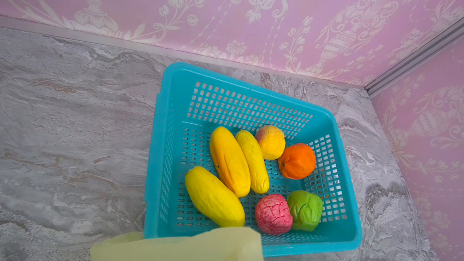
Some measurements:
With y measured upward from the image's bottom edge, which of the plain yellow long fruit @ (249,144) or the green fruit @ (305,203) comes first when sorting by y descending? the plain yellow long fruit
Drag the green fruit @ (305,203) horizontally toward the nearest side edge of the frame. Which of its sides is at the back, left or right? left
With y measured upward from the image's bottom edge, which of the small round yellow fruit @ (270,135) or the green fruit @ (305,203) comes first when sorting by y descending? the small round yellow fruit
